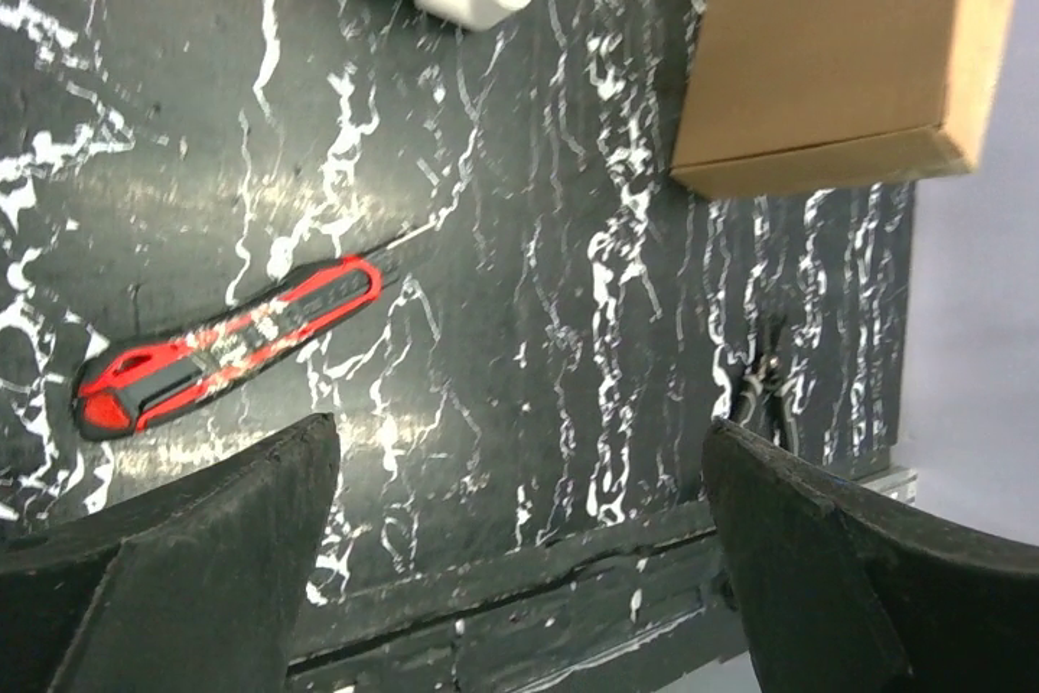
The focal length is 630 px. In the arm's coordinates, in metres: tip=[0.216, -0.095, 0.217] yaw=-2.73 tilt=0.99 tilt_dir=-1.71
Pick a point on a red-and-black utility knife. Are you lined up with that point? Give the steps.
Red-and-black utility knife: at (159, 374)
Spot straight below the gripper: (275, 361)
Gap right in the image ≈ -0.049 m
Gap up in the image ≈ -0.002 m
Image right, in the arm's axes = (cos(yaw), sin(yaw)) = (cos(-2.73), sin(-2.73)) = (-0.916, -0.400)
Image up, in the arm's axes = (-sin(yaw), cos(yaw)) = (0.400, -0.916)
Move = gap right · image right + gap up · image up = -0.049 · (-0.916, -0.400) + (-0.002) · (0.400, -0.916) = (0.044, 0.021) m
New position = tip + move = (0.216, -0.095) + (0.044, 0.021) = (0.260, -0.074) m
Length of the move = √(0.044² + 0.021²) = 0.049 m
Lined up (within 0.02 m)? 0.049 ≥ 0.02, so no
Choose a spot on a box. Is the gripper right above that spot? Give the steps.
Box: at (839, 100)
Spot straight below the gripper: (275, 361)
Gap right in the image ≈ 0.306 m
Gap up in the image ≈ 0.153 m
Image right, in the arm's axes = (cos(yaw), sin(yaw)) = (cos(-2.73), sin(-2.73)) = (-0.916, -0.400)
Image up, in the arm's axes = (-sin(yaw), cos(yaw)) = (0.400, -0.916)
Move = gap right · image right + gap up · image up = 0.306 · (-0.916, -0.400) + 0.153 · (0.400, -0.916) = (-0.219, -0.263) m
New position = tip + move = (0.216, -0.095) + (-0.219, -0.263) = (-0.003, -0.358) m
Length of the move = √((-0.219)² + (-0.263)²) = 0.342 m
Lined up (within 0.02 m)? 0.342 ≥ 0.02, so no
